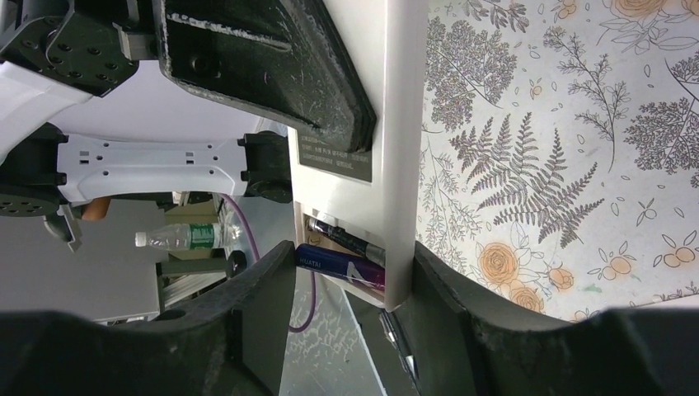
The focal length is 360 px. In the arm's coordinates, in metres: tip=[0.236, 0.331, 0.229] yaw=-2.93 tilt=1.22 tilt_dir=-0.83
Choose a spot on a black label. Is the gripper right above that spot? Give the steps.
Black label: at (348, 164)
Spot straight below the gripper: (350, 245)
Error right in the picture ≈ 0.028 m
Error up in the picture ≈ 0.028 m
Picture right, in the arm's axes = (cos(yaw), sin(yaw)) = (cos(-2.93), sin(-2.93)) = (-0.978, -0.210)
Picture up, in the arm's axes = (-sin(yaw), cos(yaw)) = (0.210, -0.978)
Move = error right × picture right + error up × picture up = 0.028 × (-0.978, -0.210) + 0.028 × (0.210, -0.978) = (-0.022, -0.033) m
Goal = tip + move = (0.236, 0.331) + (-0.022, -0.033) = (0.214, 0.298) m
Distance to move = √((-0.022)² + (-0.033)²) = 0.040 m
Lined up (within 0.02 m)? 0.040 ≥ 0.02, so no
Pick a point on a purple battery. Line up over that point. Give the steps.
Purple battery: at (335, 264)
Spot straight below the gripper: (350, 245)
Error right in the picture ≈ 0.008 m, ignoring height (the point only appears left of the landing spot because of the viewpoint)
Error up in the picture ≈ -0.006 m
Picture right, in the arm's axes = (cos(yaw), sin(yaw)) = (cos(-2.93), sin(-2.93)) = (-0.978, -0.210)
Picture up, in the arm's axes = (-sin(yaw), cos(yaw)) = (0.210, -0.978)
Move = error right × picture right + error up × picture up = 0.008 × (-0.978, -0.210) + (-0.006) × (0.210, -0.978) = (-0.009, 0.004) m
Goal = tip + move = (0.236, 0.331) + (-0.009, 0.004) = (0.227, 0.335) m
Distance to move = √((-0.009)² + 0.004²) = 0.010 m
Lined up to begin with (within 0.02 m)? 0.010 < 0.02, so yes
